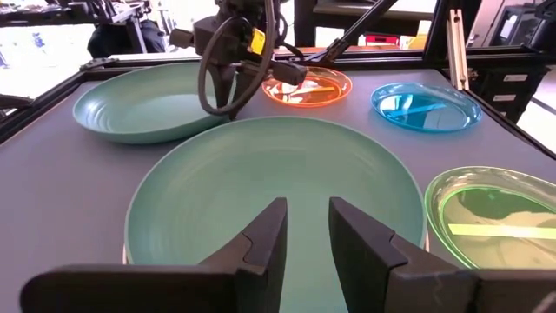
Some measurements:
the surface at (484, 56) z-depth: 56.9 cm.
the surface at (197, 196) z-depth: 27.4 cm.
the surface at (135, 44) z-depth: 187.2 cm.
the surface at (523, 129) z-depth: 38.6 cm.
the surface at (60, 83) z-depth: 52.9 cm.
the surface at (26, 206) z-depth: 30.1 cm.
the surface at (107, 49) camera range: 191.9 cm.
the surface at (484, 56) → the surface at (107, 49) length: 217.2 cm.
